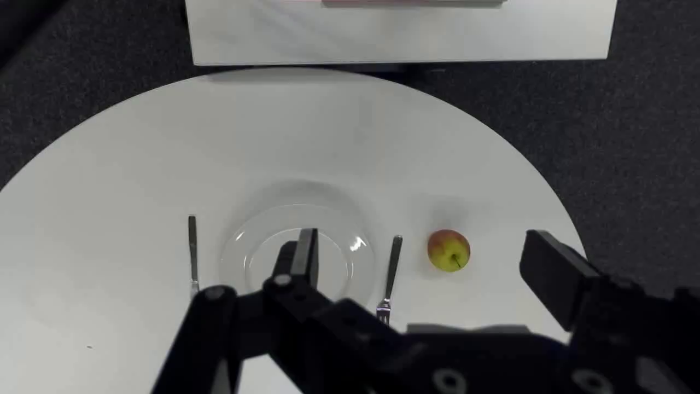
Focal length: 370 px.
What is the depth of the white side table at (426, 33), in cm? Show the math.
True span ~ 58.6 cm
Opposite edges: (190, 33), (611, 33)
Apparent span = 611 - 190 = 421 px
Depth = focal length * true span / apparent span = 370 * 58.6 / 421 = 51.5 cm
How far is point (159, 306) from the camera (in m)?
0.62
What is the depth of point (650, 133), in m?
1.40
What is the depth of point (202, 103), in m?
0.54
